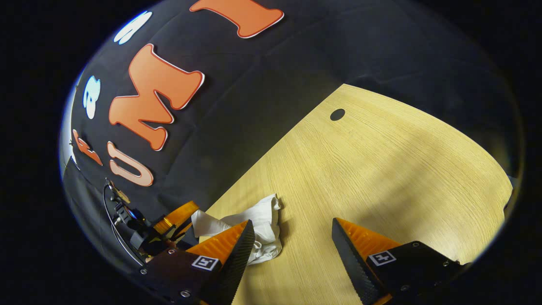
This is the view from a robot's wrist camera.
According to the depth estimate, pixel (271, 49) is 0.376 meters from the camera.
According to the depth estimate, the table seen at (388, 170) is 0.228 meters from the camera.
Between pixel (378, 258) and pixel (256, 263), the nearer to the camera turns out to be pixel (378, 258).
